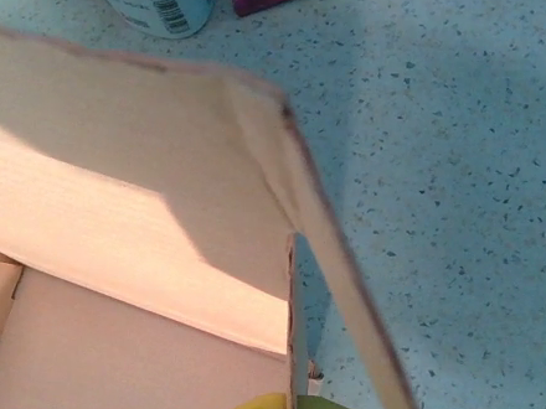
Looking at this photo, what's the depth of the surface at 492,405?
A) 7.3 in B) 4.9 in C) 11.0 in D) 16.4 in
A
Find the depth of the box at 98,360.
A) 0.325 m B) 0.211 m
B
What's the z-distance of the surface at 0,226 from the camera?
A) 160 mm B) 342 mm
A
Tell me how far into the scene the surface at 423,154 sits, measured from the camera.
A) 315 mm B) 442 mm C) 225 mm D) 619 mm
C
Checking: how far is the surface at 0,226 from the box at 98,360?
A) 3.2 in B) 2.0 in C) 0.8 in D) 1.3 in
A
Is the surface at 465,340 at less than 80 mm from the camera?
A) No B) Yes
A
